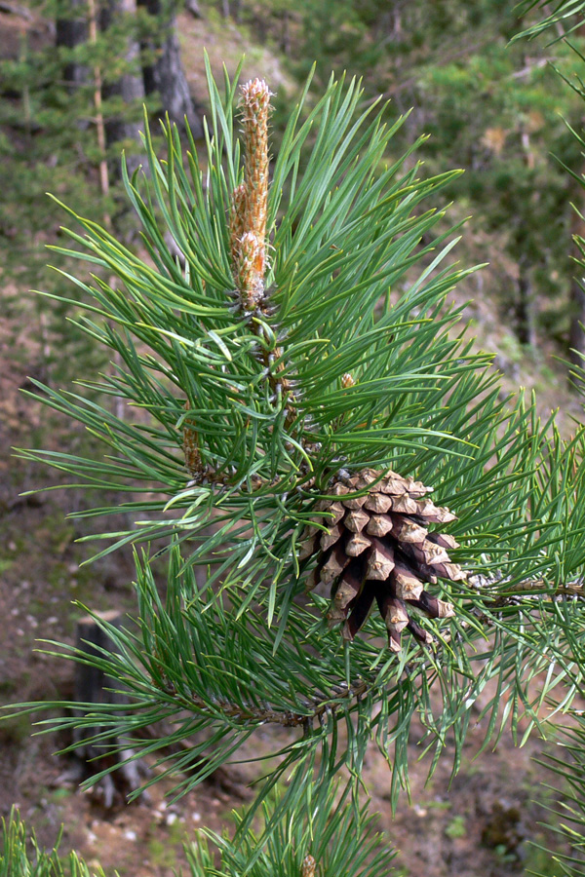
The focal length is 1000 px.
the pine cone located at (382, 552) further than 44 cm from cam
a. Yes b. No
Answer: b
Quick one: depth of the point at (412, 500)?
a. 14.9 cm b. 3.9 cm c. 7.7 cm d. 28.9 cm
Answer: d
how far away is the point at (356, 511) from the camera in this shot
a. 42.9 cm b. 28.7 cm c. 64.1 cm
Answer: b
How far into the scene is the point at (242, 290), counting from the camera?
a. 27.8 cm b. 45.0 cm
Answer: a
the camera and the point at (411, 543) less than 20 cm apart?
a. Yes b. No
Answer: b
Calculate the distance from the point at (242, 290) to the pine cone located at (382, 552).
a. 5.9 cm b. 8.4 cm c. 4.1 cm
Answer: b
